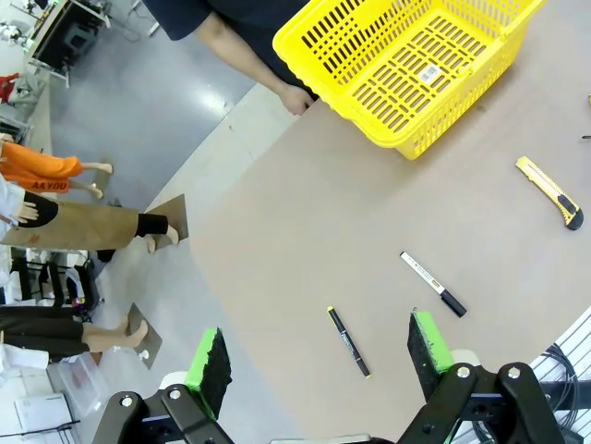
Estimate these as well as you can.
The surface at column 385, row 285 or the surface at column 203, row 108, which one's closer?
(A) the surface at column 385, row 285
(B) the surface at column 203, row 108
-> A
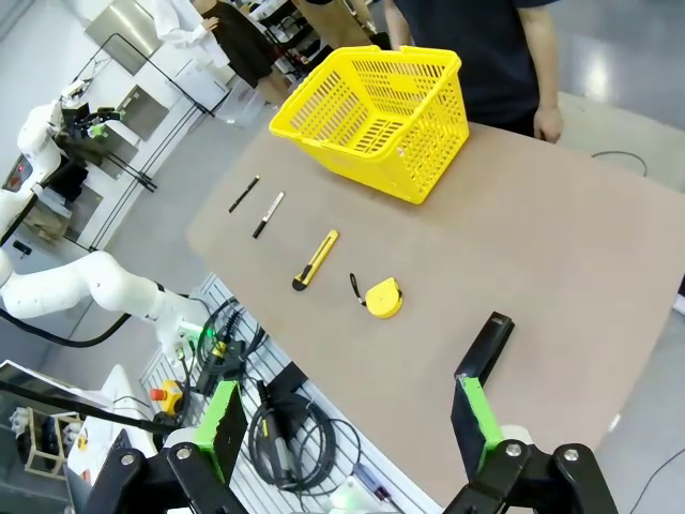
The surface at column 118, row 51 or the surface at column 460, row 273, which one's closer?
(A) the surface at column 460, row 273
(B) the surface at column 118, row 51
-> A
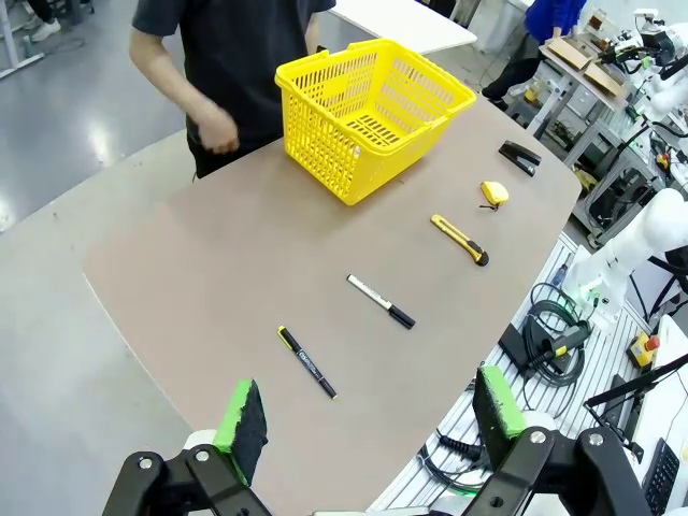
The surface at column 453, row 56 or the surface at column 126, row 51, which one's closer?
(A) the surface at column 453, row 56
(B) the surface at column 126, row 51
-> B
